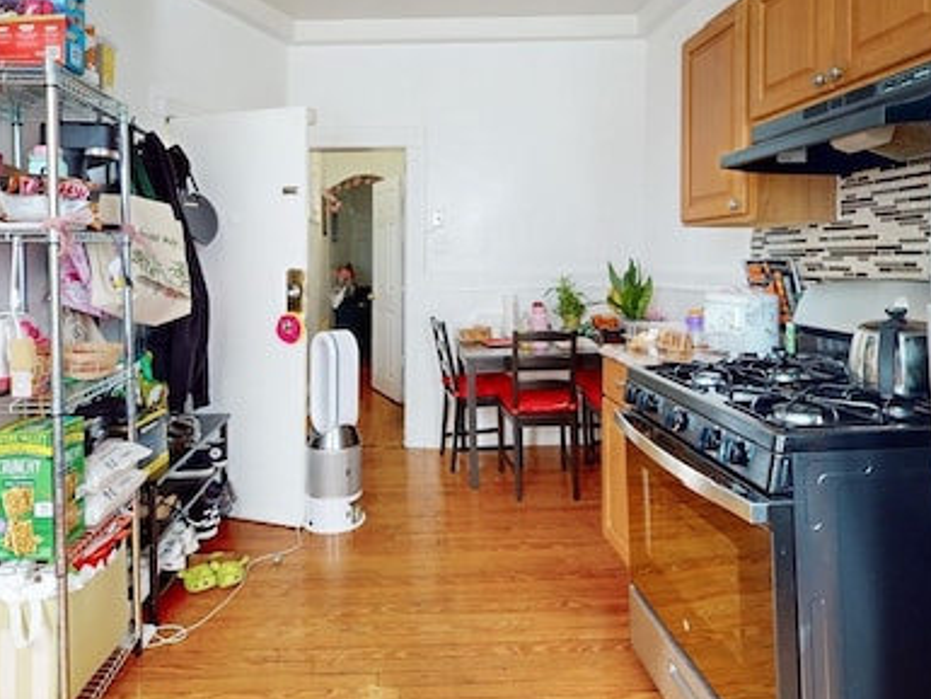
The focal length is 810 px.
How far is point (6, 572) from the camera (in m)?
2.01
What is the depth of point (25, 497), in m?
2.02
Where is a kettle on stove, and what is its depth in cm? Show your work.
Location: (891, 356)
Opposite edges: (886, 310), (905, 395)
Span in the image = sqrt((905 - 886)^2 + (395 - 310)^2) = 87 px
Real span ≈ 20.4 cm
Depth = focal length * real span / span in the image = 810 * 20.4 / 87 = 189.9 cm
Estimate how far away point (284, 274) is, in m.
3.45
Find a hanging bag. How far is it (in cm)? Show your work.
Location: (148, 267)
Opposite edges: (139, 322), (151, 201)
Span in the image = sqrt((151 - 139)^2 + (322 - 201)^2) = 122 px
Real span ≈ 41.2 cm
Depth = focal length * real span / span in the image = 810 * 41.2 / 122 = 273.5 cm
